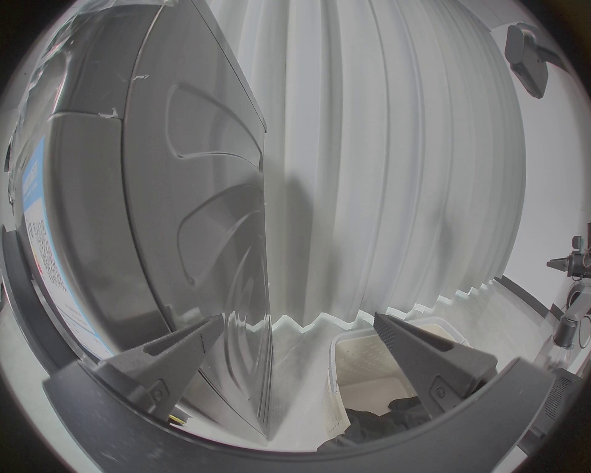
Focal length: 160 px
the basket at (x=364, y=364) camera distance ... 41 centimeters
the point at (x=203, y=122) camera distance ... 9 centimeters
the point at (x=211, y=142) camera distance ... 11 centimeters
the point at (x=180, y=231) camera distance ... 8 centimeters
